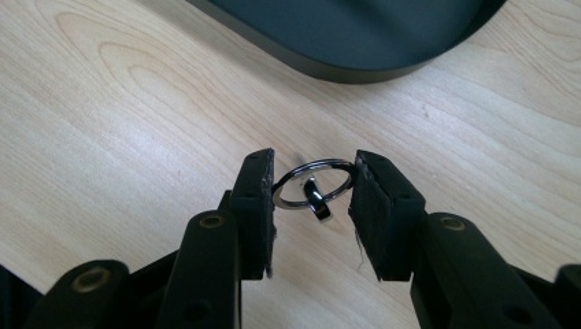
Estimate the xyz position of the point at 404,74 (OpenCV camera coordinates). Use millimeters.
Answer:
(61, -48, 159)

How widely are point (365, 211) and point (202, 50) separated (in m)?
0.130

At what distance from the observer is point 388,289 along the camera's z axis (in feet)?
0.560

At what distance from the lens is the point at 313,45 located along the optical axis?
16.4 cm

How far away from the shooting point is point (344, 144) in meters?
0.168

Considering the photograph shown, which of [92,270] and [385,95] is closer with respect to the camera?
[92,270]

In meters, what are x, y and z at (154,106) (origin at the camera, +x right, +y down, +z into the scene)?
(-0.077, -0.033, 0.169)

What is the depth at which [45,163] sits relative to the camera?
17.1 cm

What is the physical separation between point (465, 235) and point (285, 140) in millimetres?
113

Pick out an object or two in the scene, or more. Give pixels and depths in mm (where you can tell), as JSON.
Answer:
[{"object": "table", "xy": [103, 124], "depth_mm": 169}, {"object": "metal ring", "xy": [313, 184]}]

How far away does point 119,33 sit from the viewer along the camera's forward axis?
0.549ft

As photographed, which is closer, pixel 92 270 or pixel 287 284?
pixel 92 270

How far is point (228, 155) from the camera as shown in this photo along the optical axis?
0.554 ft

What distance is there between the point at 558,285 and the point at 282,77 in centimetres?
14.2

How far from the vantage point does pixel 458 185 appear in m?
0.168

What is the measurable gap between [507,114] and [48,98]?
0.857 feet

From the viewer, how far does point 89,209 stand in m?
0.171
